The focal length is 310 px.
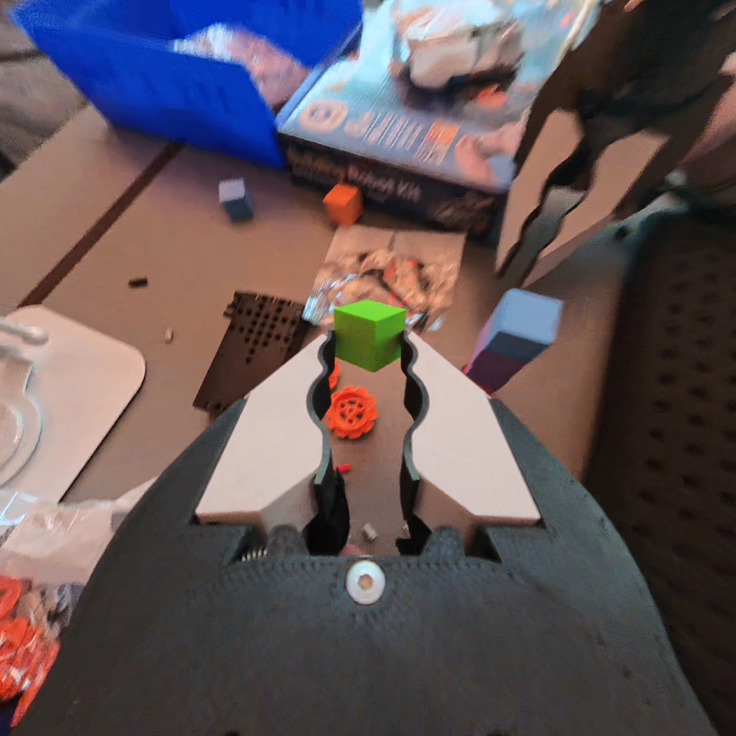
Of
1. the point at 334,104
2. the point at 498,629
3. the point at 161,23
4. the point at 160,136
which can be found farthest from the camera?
the point at 161,23

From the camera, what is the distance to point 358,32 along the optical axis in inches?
13.44

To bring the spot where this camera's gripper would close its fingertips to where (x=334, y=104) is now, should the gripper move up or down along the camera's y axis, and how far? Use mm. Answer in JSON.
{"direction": "up", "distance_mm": 238}

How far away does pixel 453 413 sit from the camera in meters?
0.09

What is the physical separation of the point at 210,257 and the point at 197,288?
1.48 inches

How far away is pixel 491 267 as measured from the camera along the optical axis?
11.45 inches

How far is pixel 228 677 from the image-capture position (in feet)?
0.13

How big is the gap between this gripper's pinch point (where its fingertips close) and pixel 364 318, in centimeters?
1.9

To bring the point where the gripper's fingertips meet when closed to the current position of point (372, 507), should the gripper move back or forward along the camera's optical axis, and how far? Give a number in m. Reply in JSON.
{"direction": "forward", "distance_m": 0.072}

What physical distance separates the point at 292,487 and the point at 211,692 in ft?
0.11

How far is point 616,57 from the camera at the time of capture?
0.17 m

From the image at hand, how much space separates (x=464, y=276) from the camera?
0.949ft

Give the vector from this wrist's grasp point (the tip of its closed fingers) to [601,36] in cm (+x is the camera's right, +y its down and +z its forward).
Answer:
(13.4, -17.4, 2.5)

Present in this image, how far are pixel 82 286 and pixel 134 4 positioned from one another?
1.256 ft

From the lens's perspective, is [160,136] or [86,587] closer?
[86,587]

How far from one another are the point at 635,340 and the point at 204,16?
0.65m

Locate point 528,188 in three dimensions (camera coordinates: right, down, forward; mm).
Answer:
(109, -121, 209)

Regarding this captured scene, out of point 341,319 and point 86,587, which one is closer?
point 86,587

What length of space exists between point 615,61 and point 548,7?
26.1 centimetres

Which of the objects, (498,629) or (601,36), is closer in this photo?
(498,629)

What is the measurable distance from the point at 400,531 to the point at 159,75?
0.46m

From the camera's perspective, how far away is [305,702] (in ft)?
0.12

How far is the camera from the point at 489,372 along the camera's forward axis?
0.20m

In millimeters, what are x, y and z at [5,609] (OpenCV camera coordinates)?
(-225, 150, 192)

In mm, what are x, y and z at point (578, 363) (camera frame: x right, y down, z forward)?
(173, -4, 253)

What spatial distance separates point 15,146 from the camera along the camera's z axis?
1556 mm

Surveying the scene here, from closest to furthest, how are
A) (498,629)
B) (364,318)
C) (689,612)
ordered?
(498,629)
(364,318)
(689,612)
